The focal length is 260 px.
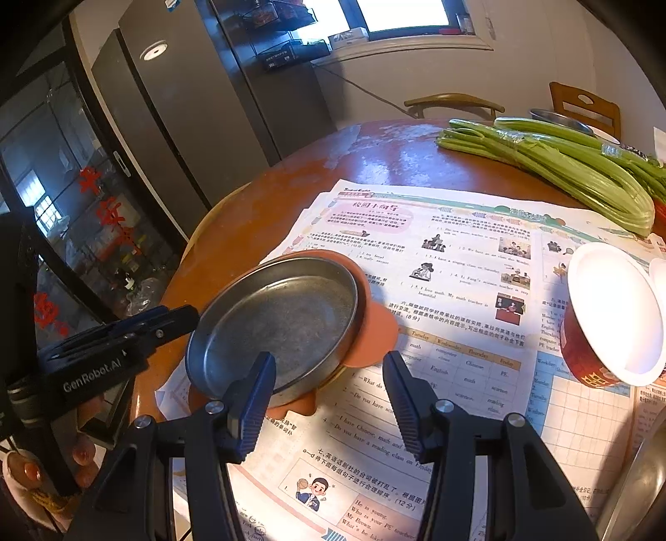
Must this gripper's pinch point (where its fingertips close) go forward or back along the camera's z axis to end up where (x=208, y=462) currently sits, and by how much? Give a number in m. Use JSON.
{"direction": "back", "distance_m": 0.079}

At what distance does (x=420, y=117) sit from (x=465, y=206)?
115.2 cm

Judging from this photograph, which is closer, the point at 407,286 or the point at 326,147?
the point at 407,286

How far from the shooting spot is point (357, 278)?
0.18 metres

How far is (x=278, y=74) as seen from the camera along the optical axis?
0.75 meters

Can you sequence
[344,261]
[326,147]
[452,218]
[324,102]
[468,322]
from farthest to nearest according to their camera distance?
[324,102] > [326,147] > [452,218] > [344,261] > [468,322]

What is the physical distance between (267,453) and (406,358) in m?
0.12

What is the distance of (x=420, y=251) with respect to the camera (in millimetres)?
230

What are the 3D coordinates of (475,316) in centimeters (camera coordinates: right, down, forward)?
(10.8, 1.9, 16.9)

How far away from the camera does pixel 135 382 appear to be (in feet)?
0.74

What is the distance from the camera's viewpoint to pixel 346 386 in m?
0.17

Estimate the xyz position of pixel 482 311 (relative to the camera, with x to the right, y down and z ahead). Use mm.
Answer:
(116, 16, 170)

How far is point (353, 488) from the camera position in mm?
121

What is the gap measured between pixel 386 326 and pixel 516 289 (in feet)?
0.40

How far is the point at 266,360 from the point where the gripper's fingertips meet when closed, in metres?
0.04

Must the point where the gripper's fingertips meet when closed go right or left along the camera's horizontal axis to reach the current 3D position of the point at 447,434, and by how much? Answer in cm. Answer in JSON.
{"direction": "right", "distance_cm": 3.4}

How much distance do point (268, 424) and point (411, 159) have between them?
420 millimetres

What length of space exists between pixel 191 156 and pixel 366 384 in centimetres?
116.7

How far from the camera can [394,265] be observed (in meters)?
0.23

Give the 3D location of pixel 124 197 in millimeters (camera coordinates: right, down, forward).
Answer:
(-1257, -568, 1101)

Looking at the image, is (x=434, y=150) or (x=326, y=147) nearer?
(x=434, y=150)

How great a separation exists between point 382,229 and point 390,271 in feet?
0.21

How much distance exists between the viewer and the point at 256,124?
0.73 metres

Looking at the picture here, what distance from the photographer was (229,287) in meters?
0.22

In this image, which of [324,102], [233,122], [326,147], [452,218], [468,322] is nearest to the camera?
[468,322]

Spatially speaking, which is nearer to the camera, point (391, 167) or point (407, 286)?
point (407, 286)

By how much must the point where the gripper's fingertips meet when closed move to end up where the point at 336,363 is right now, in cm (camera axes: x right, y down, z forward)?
(0.3, 0.6, 1.7)
